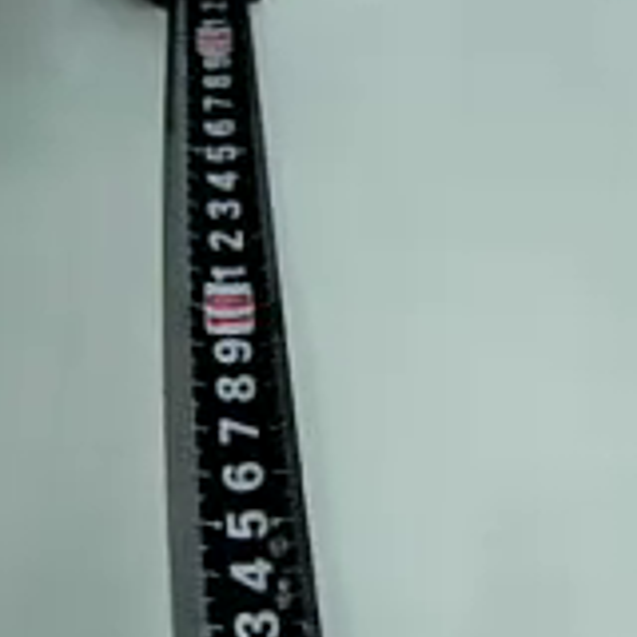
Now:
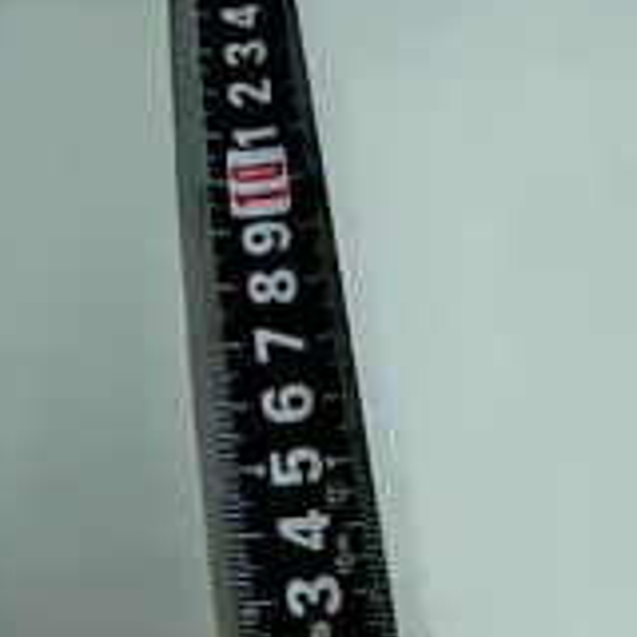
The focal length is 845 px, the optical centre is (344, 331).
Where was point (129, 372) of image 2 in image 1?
[109, 352]
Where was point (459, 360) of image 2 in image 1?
[362, 357]
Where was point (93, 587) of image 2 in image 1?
[63, 505]
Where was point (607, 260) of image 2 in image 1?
[482, 296]
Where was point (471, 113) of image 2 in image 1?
[383, 192]
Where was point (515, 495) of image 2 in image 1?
[403, 454]
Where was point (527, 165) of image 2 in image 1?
[423, 229]
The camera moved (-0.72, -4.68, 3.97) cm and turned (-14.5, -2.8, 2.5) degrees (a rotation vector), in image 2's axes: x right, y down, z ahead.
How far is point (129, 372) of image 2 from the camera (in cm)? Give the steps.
In image 1: (109, 352)
Lens distortion: too large to triangulate
Estimated depth ≈ 14.3 cm
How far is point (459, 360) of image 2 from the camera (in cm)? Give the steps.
In image 1: (362, 357)
Lens distortion: small
With the camera's turn undone = (362, 357) rotated by (14.5, 2.8, -2.5) degrees = (401, 138)
Shift in y = 138 - 360 = -222 px
Pixels from centre = 138 - 331 = -193 px
Depth = (focal length · move down - pixels from centre · move ahead) / shift = (845 · (-4.68) - (-193) · 3.97) / (-222) = (-3954.6 - (-766.21)) / (-222) = -3188.39 / (-222) = 14.4 cm
